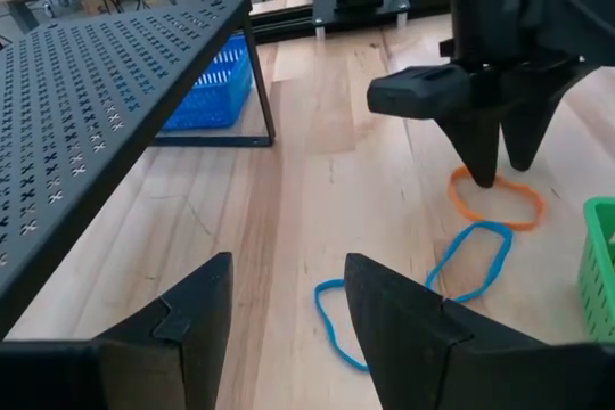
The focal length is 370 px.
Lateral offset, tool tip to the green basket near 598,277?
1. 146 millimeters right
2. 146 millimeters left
1
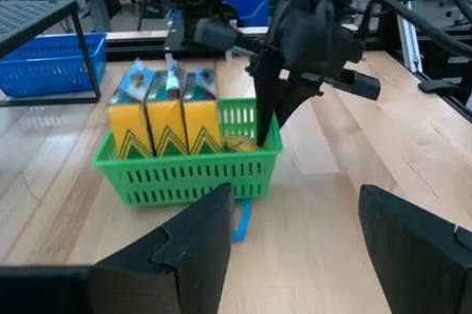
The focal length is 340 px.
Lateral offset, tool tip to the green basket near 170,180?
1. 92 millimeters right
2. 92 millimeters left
2
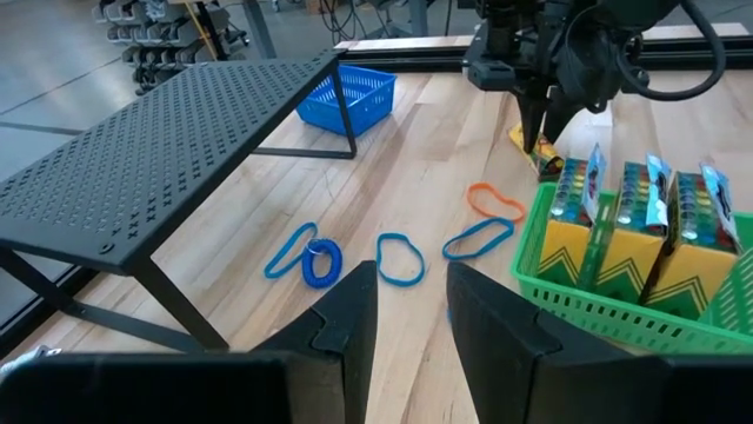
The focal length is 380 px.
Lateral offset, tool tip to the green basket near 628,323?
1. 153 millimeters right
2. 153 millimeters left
1
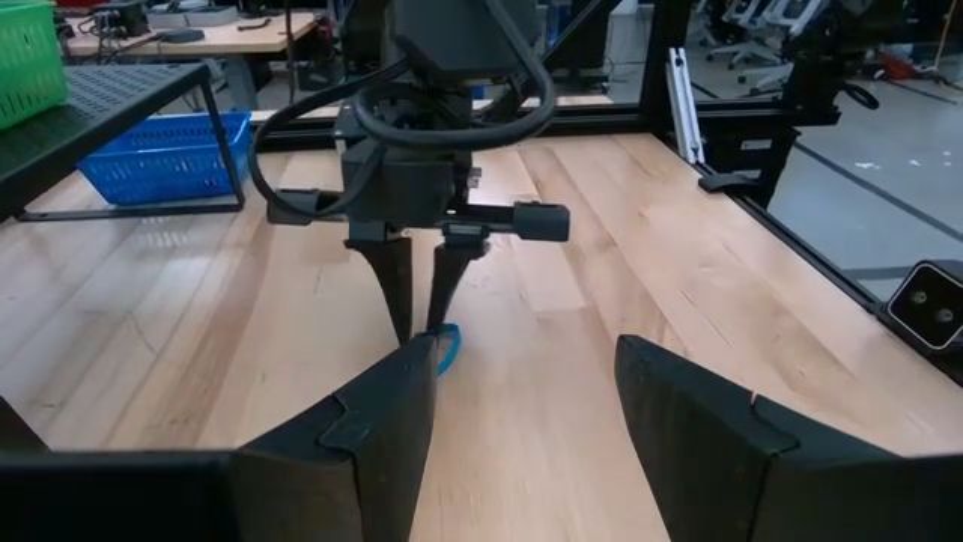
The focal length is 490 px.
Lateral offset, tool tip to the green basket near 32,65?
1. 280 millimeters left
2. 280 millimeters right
1
